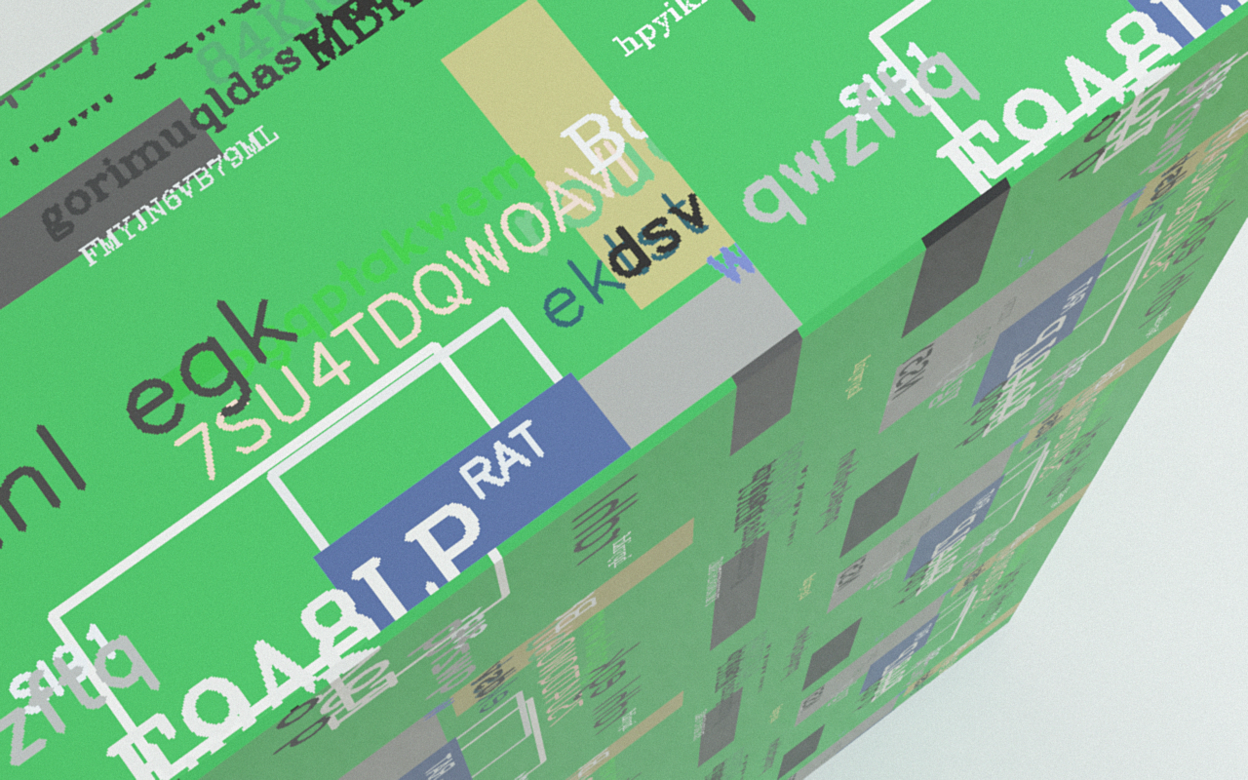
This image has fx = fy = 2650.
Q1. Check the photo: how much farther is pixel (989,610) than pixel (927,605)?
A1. ~62 mm

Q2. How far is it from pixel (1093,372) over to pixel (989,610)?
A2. ~150 mm

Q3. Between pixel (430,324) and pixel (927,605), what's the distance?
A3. ~208 mm

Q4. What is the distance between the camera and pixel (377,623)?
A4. ~207 mm

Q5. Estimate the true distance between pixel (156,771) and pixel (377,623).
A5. ~20 mm

